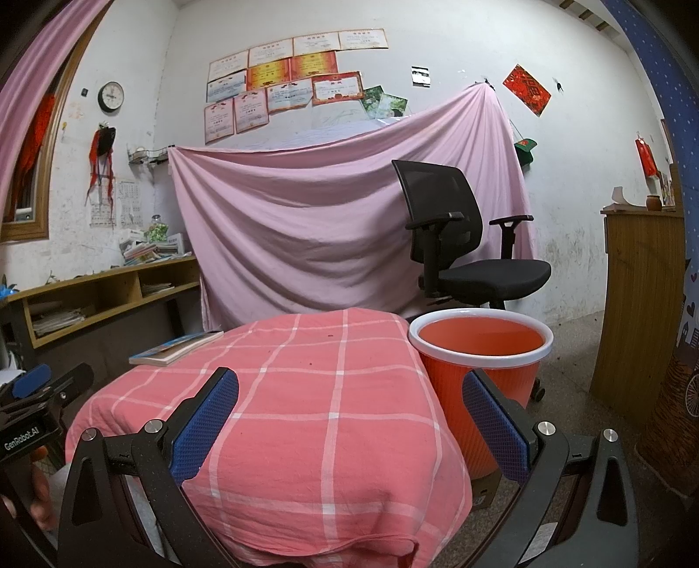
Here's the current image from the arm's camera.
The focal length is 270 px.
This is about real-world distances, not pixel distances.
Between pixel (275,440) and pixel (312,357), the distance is 17.7 cm.
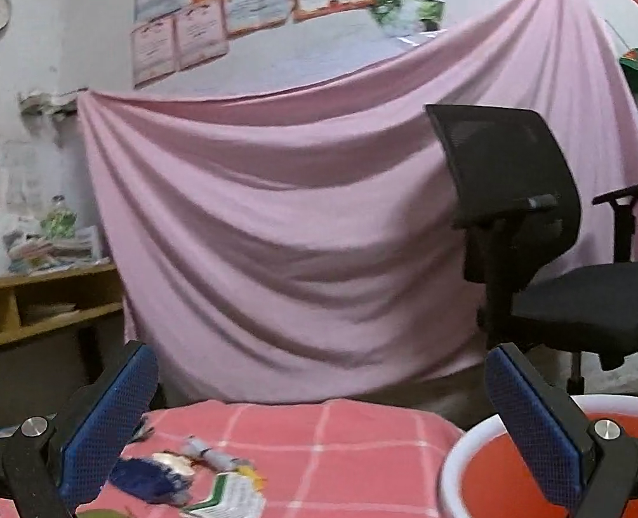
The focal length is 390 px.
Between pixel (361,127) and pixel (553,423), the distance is 109.7 cm.
